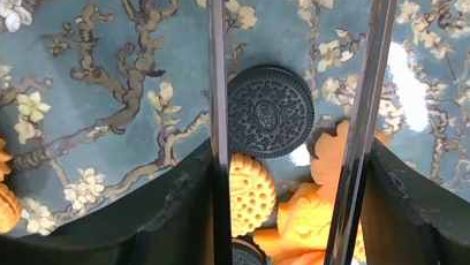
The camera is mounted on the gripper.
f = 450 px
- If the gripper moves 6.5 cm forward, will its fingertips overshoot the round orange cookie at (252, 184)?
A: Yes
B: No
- A
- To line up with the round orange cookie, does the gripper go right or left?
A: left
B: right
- A
